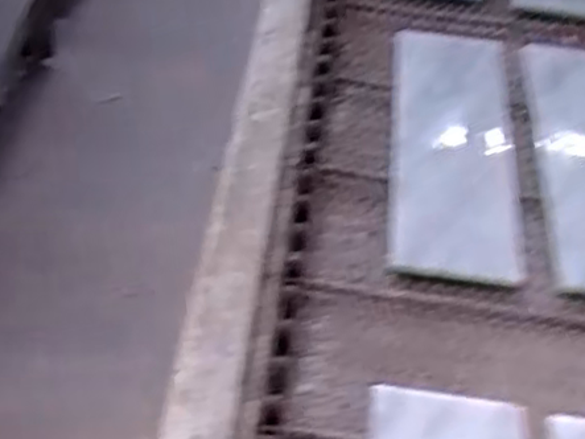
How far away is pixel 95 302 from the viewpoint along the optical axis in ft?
5.022

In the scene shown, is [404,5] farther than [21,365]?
No

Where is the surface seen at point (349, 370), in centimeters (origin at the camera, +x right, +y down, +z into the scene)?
(4.1, 10.8, 61.9)

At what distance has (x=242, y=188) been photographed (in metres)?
0.703

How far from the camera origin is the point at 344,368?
2.032 feet

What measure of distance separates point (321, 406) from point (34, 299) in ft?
3.447

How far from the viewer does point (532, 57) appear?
857 millimetres

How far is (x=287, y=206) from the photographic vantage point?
70.3 centimetres

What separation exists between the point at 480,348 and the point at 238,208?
21.6cm

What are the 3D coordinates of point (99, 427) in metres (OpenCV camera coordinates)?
(-0.320, 0.344, 1.424)

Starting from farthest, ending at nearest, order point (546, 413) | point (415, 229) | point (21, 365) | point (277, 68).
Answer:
point (21, 365) > point (277, 68) > point (415, 229) > point (546, 413)

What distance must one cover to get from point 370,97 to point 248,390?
0.334 meters

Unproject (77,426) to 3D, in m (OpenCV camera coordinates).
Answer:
(-0.360, 0.345, 1.435)

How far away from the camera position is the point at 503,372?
0.634m

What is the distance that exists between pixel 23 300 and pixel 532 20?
1.023 m

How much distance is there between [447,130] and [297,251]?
18.1cm

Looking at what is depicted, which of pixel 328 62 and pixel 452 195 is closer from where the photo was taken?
pixel 452 195

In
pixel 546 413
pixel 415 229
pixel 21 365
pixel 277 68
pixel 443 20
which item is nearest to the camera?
pixel 546 413

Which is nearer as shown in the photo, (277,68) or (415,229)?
(415,229)

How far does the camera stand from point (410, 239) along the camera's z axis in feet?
2.243

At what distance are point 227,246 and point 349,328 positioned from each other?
0.112 metres

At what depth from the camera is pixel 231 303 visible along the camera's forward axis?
64.0 cm

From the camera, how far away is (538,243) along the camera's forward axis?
0.709 metres
